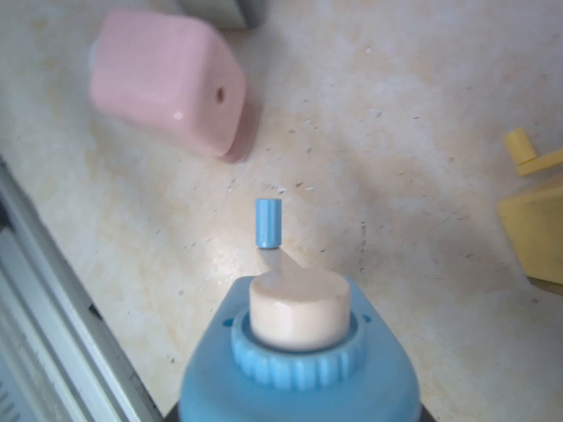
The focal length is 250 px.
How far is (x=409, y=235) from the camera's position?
17.3 centimetres

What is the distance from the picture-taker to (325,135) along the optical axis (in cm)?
19.0

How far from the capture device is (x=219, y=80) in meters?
0.14

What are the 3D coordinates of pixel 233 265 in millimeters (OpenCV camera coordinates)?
(-38, 42, 203)

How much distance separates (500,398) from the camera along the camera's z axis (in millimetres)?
152

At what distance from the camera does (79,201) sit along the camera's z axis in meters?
0.24

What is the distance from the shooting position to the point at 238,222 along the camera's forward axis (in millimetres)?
203

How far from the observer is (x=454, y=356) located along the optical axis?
16.1 cm

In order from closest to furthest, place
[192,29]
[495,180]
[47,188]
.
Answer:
[192,29] < [495,180] < [47,188]

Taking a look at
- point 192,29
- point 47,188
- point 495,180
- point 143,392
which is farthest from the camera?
point 47,188

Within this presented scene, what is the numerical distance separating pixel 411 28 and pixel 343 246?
0.15 meters

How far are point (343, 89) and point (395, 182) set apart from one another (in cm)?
7.7

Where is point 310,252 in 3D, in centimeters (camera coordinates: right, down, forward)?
(2.3, 3.1, 18.9)

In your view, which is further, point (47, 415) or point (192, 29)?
point (47, 415)

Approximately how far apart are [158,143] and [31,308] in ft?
0.63

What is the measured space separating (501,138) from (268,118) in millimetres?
167

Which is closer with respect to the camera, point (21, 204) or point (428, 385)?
point (428, 385)

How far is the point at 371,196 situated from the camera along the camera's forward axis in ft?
0.59

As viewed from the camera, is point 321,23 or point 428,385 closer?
point 428,385

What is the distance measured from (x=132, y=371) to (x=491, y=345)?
0.29m

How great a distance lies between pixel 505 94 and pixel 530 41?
1.38 inches

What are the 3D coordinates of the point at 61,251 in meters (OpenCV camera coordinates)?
(-0.200, 0.036, 0.243)

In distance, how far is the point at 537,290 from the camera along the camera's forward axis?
0.495 feet
